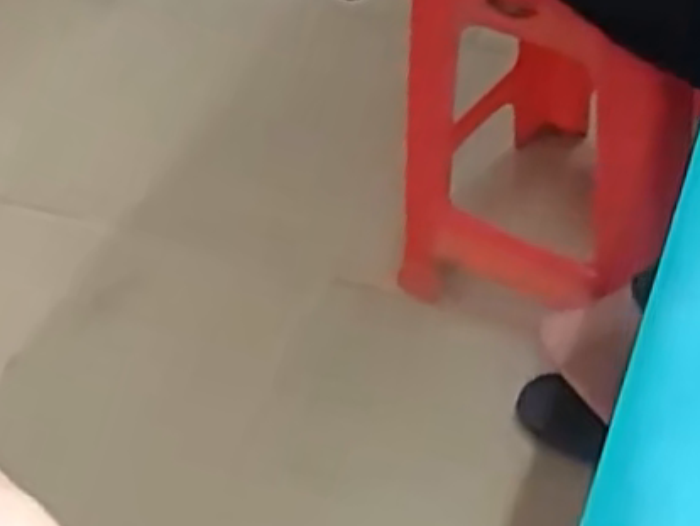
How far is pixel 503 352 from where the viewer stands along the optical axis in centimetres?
121.8

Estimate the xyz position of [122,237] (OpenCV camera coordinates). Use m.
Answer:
(-0.294, -0.037, 1.465)

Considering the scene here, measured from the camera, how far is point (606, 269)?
43.39 inches

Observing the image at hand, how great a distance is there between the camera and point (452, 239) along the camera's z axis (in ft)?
4.045

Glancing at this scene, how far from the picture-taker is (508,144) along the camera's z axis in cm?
159.1

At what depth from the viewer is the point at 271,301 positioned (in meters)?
1.439

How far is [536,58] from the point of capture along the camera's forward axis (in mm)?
1371

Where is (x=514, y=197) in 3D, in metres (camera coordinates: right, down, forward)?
(0.252, -0.101, 1.618)

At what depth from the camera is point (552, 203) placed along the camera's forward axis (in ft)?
5.209

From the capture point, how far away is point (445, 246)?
1.242 metres

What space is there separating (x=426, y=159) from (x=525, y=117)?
0.382 m

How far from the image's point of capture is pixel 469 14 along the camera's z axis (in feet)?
3.350

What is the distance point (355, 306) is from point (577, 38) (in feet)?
1.771

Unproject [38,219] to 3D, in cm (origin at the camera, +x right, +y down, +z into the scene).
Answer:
(-41.9, -6.4, 152.4)
